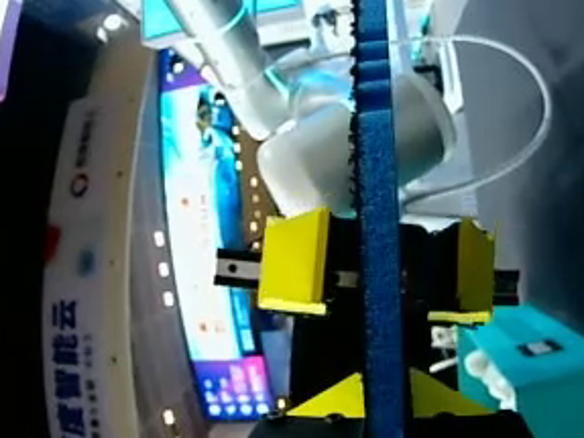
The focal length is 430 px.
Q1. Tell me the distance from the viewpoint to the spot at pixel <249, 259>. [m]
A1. 0.19 meters

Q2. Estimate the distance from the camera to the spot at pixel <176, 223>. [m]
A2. 6.58 meters

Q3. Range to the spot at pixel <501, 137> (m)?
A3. 0.74 meters

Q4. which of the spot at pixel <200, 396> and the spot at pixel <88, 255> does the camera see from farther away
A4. the spot at pixel <200, 396>

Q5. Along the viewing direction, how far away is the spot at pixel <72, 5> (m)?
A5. 3.98 meters

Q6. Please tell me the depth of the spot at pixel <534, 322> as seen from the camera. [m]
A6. 0.57 meters

